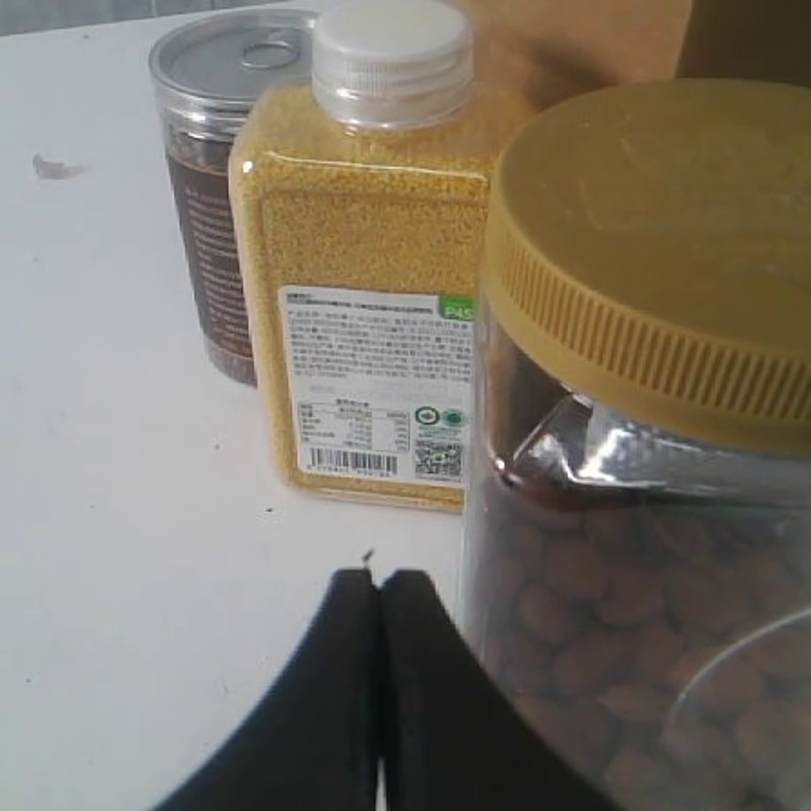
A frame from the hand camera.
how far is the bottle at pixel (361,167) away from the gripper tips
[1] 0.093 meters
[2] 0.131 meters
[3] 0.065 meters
2

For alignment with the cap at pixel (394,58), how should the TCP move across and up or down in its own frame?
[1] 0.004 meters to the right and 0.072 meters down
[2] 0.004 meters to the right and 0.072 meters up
2

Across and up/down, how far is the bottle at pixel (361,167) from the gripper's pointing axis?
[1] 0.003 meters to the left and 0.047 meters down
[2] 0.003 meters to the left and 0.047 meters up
2

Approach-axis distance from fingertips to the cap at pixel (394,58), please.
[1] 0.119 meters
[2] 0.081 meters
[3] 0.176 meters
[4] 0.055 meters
1

